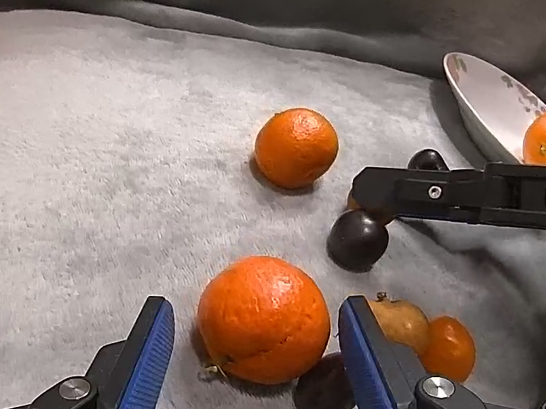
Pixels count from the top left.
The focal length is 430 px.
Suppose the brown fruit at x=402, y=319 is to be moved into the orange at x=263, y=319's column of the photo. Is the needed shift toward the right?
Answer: No
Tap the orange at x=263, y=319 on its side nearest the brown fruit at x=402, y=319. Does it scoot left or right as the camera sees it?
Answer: Left
